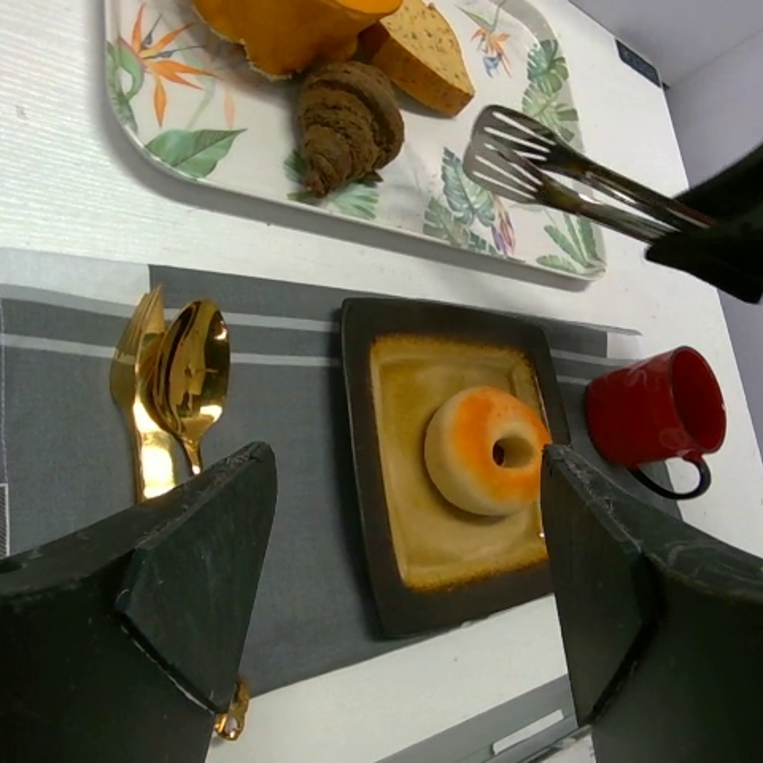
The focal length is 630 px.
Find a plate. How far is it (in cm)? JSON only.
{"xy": [197, 112], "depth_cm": 35.9}
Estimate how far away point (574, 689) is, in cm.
11.5
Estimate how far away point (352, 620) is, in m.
0.340
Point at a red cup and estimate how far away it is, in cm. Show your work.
Position in the image: (657, 409)
Endpoints: (601, 454), (723, 409)
Span in the image = sqrt((723 - 601)**2 + (454 - 409)**2) = 130 px
Actual span ~ 10.9 cm
Distance from the camera = focal length * actual span / span in the image = 630 * 10.9 / 130 = 52.8 cm
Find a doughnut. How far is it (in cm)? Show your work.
Position in the image: (488, 437)
Endpoints: (471, 512), (499, 390)
Span in the image = sqrt((499 - 471)**2 + (512 - 390)**2) = 125 px
Actual span ~ 8.1 cm
Distance from the camera = focal length * actual span / span in the image = 630 * 8.1 / 125 = 40.8 cm
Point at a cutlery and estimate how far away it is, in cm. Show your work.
Position in the image: (194, 361)
Endpoints: (179, 439), (204, 301)
Span in the image = sqrt((204 - 179)**2 + (439 - 301)**2) = 140 px
Actual span ~ 6.7 cm
Distance from the camera = focal length * actual span / span in the image = 630 * 6.7 / 140 = 30.1 cm
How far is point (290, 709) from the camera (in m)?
0.311
